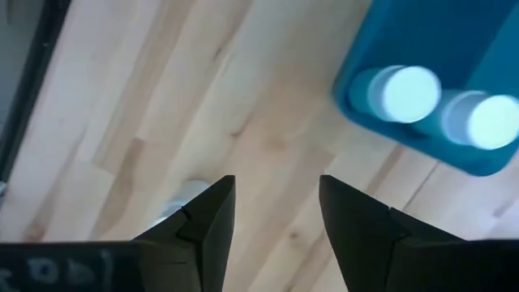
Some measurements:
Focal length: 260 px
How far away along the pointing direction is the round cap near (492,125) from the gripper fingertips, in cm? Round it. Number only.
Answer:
7
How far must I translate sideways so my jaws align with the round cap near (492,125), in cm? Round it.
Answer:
right by 14
